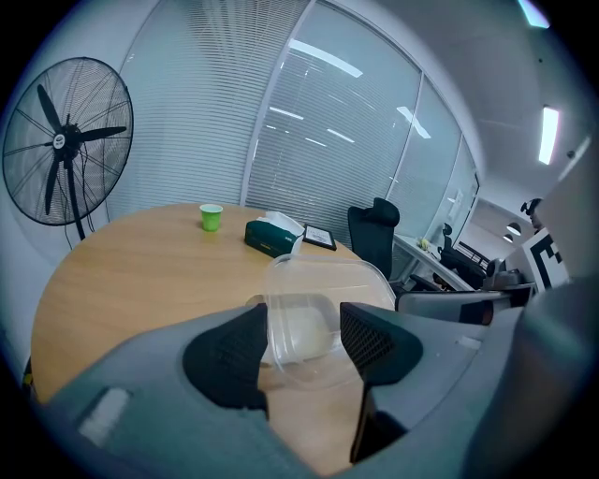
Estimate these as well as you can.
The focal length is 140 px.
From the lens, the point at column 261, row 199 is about 33.0 inches away.
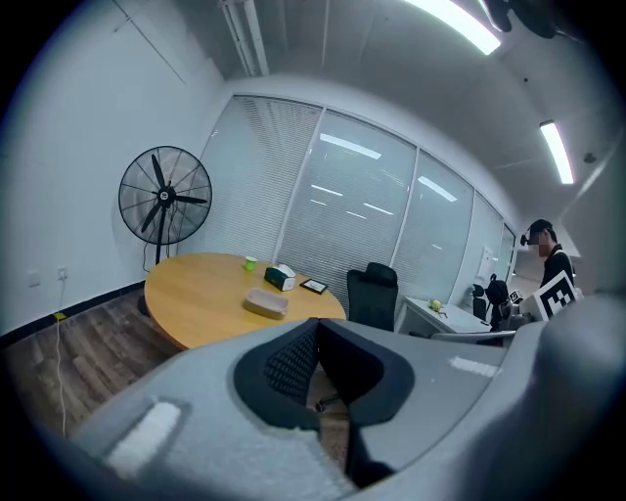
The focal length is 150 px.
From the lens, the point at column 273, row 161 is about 47.3 inches away.
